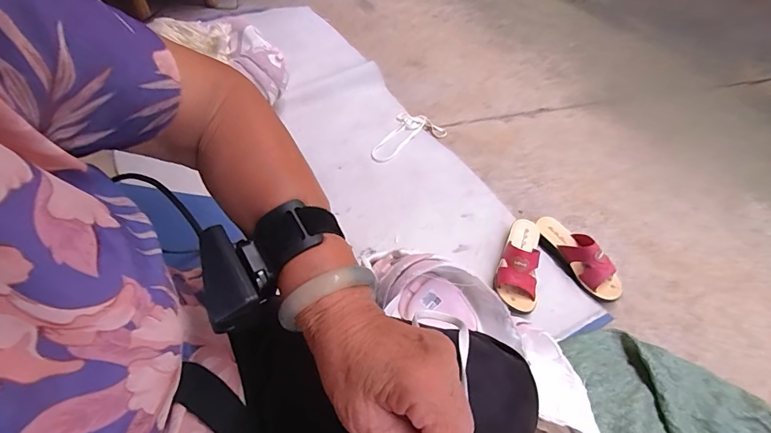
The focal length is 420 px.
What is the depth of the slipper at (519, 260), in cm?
89.0
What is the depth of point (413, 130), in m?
1.17
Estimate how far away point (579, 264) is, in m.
0.88
